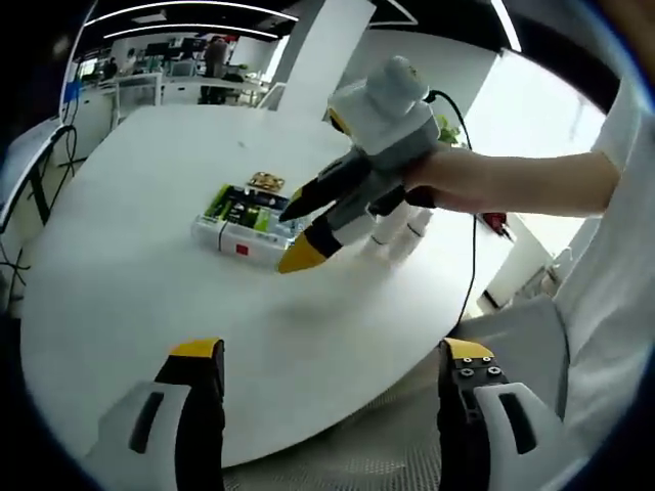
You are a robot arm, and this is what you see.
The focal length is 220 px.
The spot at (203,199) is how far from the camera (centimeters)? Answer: About 29.3 centimeters.
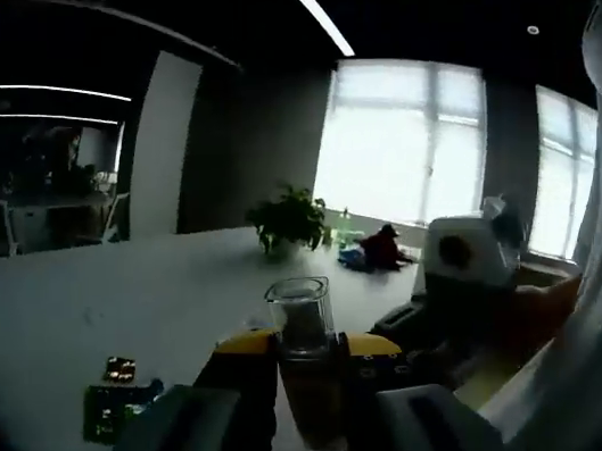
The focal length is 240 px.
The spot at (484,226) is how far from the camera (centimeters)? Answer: About 13.0 centimeters.
